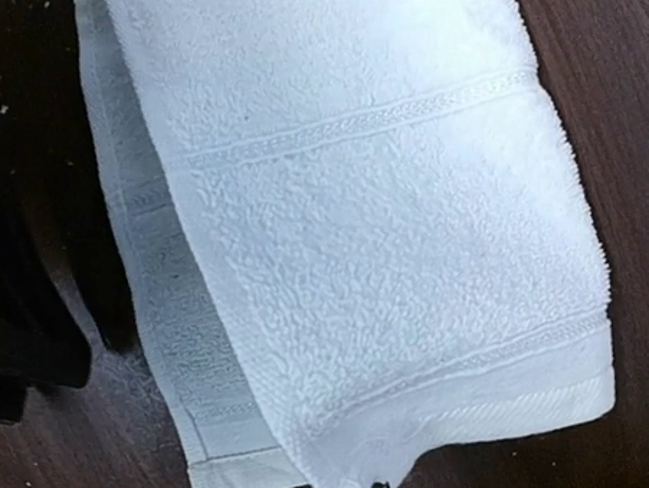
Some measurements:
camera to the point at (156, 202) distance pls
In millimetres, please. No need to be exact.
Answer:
139
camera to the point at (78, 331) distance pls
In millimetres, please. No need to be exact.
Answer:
130
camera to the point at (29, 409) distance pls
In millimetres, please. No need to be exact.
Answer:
147
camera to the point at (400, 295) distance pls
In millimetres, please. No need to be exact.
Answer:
134
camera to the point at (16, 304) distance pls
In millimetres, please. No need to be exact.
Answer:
117
